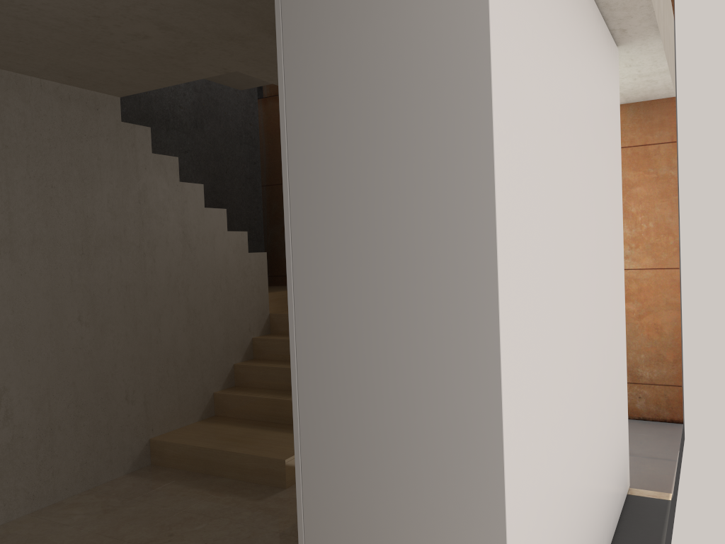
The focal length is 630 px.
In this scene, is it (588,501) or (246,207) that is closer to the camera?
(588,501)

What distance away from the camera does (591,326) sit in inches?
101

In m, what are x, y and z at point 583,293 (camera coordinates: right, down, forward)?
(0.85, 0.08, 2.42)

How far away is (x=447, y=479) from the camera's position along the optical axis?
154 cm

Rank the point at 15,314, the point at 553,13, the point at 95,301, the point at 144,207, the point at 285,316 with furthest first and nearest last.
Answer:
the point at 285,316
the point at 144,207
the point at 95,301
the point at 15,314
the point at 553,13

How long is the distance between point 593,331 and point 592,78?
1079 mm

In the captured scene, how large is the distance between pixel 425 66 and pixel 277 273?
210 inches

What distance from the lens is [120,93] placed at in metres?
4.08

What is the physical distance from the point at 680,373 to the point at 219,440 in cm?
352

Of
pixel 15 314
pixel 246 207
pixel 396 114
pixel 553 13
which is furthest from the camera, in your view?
pixel 246 207

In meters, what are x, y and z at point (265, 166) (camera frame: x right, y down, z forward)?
(-1.04, -1.13, 6.72)

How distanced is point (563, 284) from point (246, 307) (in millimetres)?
3585

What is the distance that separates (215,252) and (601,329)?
10.3ft

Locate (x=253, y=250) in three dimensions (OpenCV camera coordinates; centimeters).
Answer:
(-115, -23, 662)

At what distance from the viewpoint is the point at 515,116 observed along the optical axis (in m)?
1.60

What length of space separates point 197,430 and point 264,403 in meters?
0.51

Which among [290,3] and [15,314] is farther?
[15,314]

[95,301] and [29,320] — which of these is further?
[95,301]

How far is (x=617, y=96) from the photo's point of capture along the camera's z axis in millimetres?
3440

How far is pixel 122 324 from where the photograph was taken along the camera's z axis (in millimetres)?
4159

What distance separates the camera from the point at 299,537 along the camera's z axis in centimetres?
177

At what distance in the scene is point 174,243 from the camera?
457 cm

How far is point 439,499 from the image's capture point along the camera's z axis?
1.55 m
